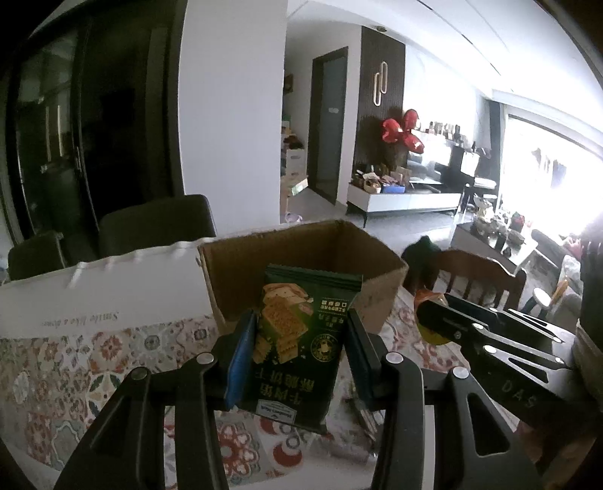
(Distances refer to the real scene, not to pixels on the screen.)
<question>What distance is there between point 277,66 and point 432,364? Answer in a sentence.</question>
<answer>A string stretched from point 277,66 to point 432,364 would measure 149.3 cm.</answer>
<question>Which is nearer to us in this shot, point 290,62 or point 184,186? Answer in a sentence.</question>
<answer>Of point 290,62 and point 184,186, the one in front from the camera's view is point 184,186.</answer>
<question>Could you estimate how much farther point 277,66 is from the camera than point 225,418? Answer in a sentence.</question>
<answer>The camera's distance to point 277,66 is greater than its distance to point 225,418 by 77.3 cm.</answer>
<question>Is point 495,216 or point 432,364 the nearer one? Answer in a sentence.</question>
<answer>In this photo, of point 495,216 and point 432,364, the one closer to the camera is point 432,364.</answer>
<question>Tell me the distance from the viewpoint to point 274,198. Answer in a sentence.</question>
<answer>Point 274,198 lies at roughly 147.5 cm from the camera.</answer>
